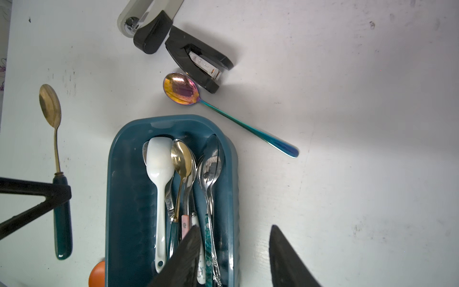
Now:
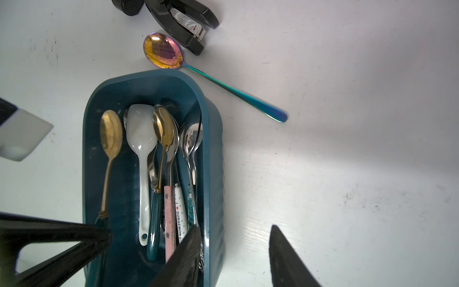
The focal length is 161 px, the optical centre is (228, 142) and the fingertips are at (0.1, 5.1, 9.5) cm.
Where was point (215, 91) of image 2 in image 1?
[230, 126]
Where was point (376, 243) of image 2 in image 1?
[385, 273]
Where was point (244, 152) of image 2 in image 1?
[258, 184]
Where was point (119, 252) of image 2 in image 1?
[135, 281]
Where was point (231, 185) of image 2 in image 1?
[246, 215]
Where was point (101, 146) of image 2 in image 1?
[123, 177]
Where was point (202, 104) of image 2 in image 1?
[219, 139]
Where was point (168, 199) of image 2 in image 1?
[186, 228]
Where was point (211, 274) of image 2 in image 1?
out of view
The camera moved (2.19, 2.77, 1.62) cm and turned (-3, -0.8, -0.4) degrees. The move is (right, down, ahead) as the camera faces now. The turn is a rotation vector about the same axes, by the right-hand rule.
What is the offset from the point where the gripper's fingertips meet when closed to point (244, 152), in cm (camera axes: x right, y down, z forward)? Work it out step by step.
Same point in image 1: (258, 184)
Lens distortion: small, but non-square pixels can throw off triangulation
Estimated depth ≈ 19.0 cm
Right of the camera = (x - centre x) × depth / focal length = (244 - 228) × 19.0 / 161 = 1.9 cm
Down from the camera = (y - centre y) × depth / focal length = (152 - 142) × 19.0 / 161 = 1.2 cm
Offset = (right, down, depth) - fingertips = (1.9, 1.2, 19.0) - (0.1, 5.1, 9.5) = (1.8, -3.9, 9.5) cm
If I closed now, would that point be between the fingertips? no
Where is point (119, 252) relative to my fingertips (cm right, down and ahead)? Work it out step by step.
Same point in image 1: (135, 281)
Lens distortion: small
Corrected for the turn = (135, 281) rotated by (3, 0.8, 0.4) degrees = (141, 265)
Parallax in x = 141 - 119 = 22 px
Pixels from centre = 141 - 228 = -87 px
Depth = (focal length × move right - pixels from centre × move ahead) / parallax = (161 × 2.19 - (-87) × 1.62) / 22 = (352.59 - (-140.94)) / 22 = 493.53 / 22 = 22.4 cm
Right of the camera ≈ -15.2 cm
Down from the camera ≈ 14.2 cm
Offset = (right, down, depth) - fingertips = (-15.2, 14.2, 22.4) - (0.1, 5.1, 9.5) = (-15.3, 9.1, 12.9) cm
If I closed now, would that point be between the fingertips? no
